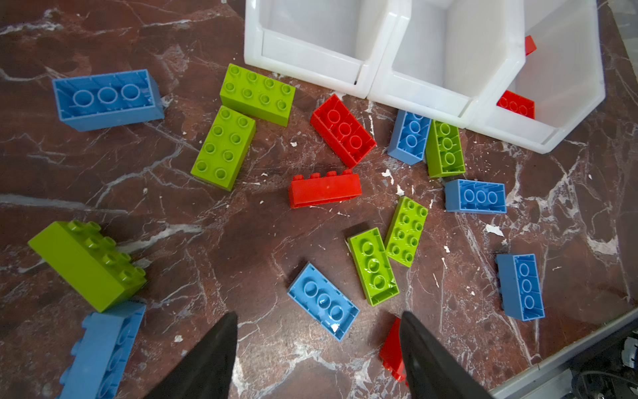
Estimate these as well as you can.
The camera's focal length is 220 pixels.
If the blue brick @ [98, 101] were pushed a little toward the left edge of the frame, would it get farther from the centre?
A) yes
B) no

A)

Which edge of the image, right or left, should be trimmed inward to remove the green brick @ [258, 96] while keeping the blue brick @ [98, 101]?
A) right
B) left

A)

